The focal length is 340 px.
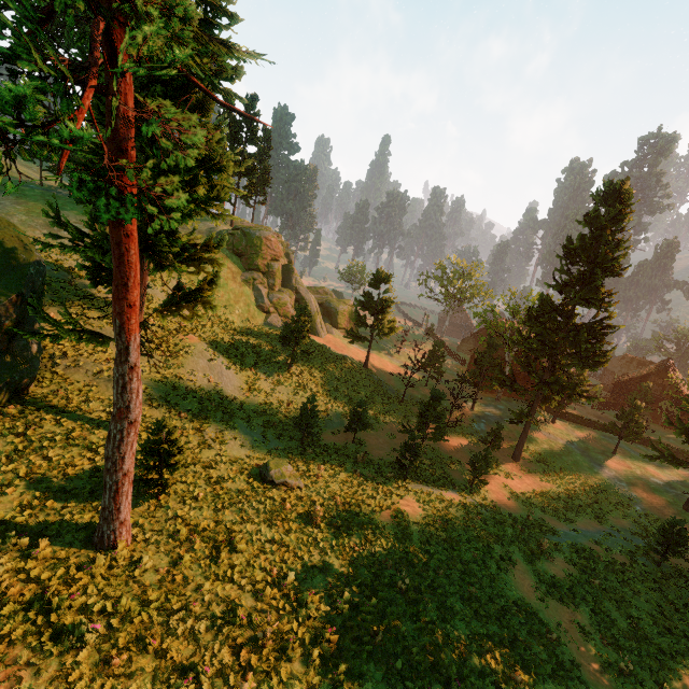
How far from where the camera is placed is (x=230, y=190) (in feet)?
42.8

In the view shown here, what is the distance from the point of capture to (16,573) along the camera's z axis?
360 inches

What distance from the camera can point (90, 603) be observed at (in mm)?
8641

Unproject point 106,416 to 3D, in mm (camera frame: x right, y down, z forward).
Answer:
(-11540, 3465, 16672)

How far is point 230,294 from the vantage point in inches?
1521

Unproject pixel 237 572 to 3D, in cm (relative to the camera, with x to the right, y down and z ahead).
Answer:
(-365, 775, 1173)

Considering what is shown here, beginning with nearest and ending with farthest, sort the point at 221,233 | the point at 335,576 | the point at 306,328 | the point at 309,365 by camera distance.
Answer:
the point at 335,576
the point at 306,328
the point at 309,365
the point at 221,233

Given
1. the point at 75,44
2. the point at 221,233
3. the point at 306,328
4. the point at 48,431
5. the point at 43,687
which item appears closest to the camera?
the point at 43,687

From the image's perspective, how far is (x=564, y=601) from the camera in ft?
57.2

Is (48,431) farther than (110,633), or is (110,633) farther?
(48,431)

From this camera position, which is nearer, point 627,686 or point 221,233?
point 627,686

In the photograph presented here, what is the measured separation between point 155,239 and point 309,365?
2357cm

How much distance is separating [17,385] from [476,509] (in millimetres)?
25689

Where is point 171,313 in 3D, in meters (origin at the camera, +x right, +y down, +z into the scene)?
(-7.92, -1.41, 15.78)

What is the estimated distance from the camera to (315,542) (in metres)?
14.7

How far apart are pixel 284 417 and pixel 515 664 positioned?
18.3 meters

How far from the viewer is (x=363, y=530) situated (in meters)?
16.6

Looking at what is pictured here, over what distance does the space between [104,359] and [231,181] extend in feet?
43.5

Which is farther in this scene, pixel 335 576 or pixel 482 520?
pixel 482 520

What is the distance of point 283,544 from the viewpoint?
13.9 meters

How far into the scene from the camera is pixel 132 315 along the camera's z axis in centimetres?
905

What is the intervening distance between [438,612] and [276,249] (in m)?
38.3

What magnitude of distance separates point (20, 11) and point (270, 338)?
30875 millimetres
